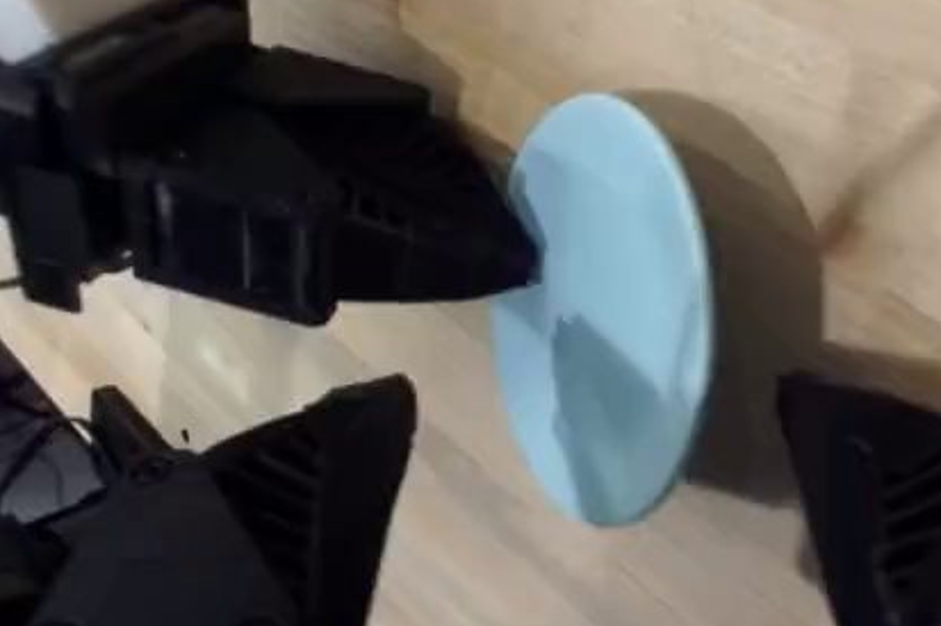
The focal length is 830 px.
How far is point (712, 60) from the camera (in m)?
0.214
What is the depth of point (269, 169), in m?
0.208
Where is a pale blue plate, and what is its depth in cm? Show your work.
Location: (604, 333)
Edges: (602, 96), (602, 524)
Size in pixels = 524 - 96 = 428 px
Real size ~ 11.0 cm
Depth = focal length * real size / size in pixels = 830 * 11.0 / 428 = 21.3 cm
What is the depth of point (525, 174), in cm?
24.8
